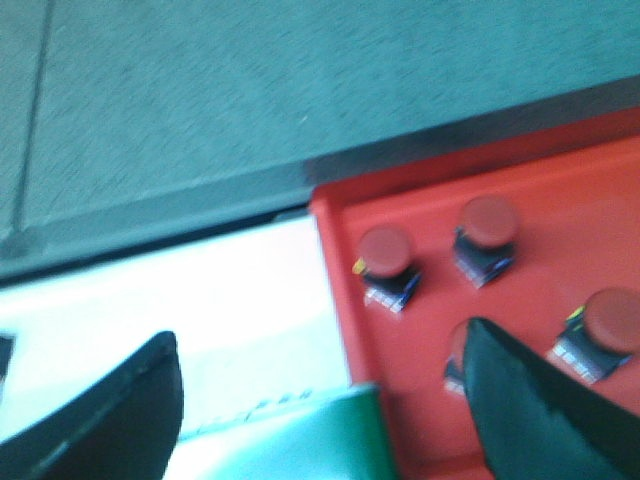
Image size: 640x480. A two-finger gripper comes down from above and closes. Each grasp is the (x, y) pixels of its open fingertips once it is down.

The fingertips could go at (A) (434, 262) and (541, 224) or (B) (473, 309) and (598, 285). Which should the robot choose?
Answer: A

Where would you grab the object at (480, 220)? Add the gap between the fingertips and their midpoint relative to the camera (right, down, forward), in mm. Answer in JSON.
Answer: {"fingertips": [[442, 231], [529, 248]], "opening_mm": 59, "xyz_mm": [118, 8, 349]}

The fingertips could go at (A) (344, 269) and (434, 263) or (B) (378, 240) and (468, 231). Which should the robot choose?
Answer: A

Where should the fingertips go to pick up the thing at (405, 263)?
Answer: [[348, 272], [429, 260]]

